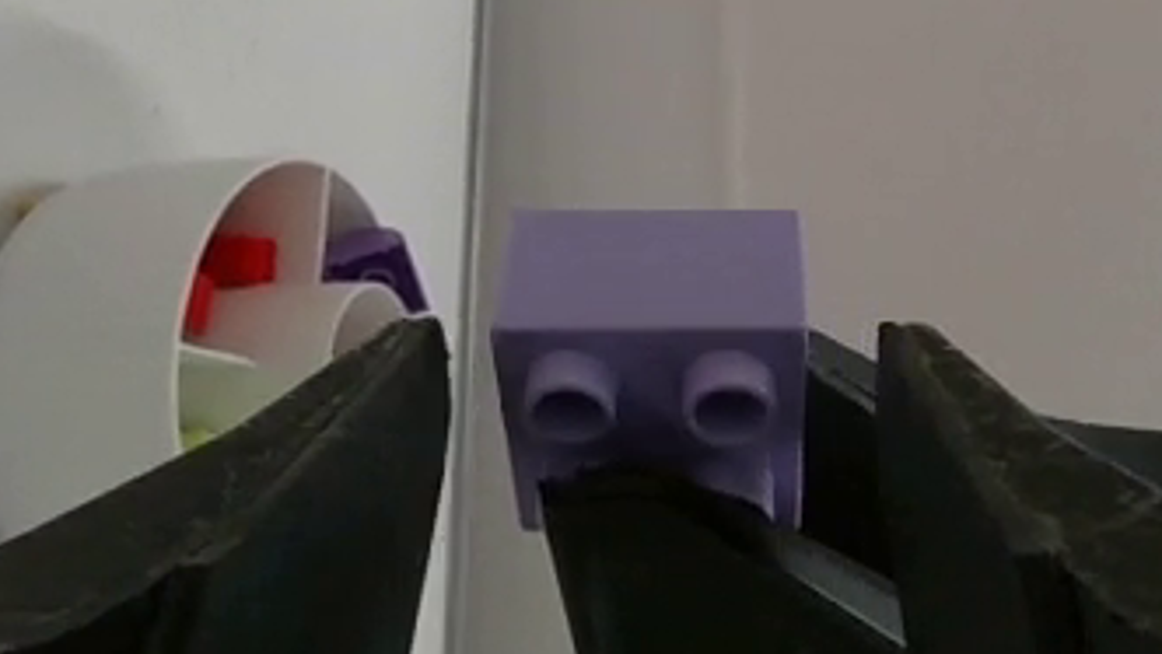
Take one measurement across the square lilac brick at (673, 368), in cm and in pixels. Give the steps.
Real size ~ 2.9 cm
Opposite edges: (498, 368), (803, 368)
Size in the image = 803 - 498 = 305 px
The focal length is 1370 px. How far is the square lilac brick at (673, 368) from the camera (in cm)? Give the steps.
Depth = focal length * real size / size in the image = 1370 * 2.9 / 305 = 13.0 cm
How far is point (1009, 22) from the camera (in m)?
0.83
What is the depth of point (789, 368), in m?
0.13
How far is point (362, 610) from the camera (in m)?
0.12
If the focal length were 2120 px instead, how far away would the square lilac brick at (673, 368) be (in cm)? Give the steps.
Depth = focal length * real size / size in the image = 2120 * 2.9 / 305 = 20.2 cm
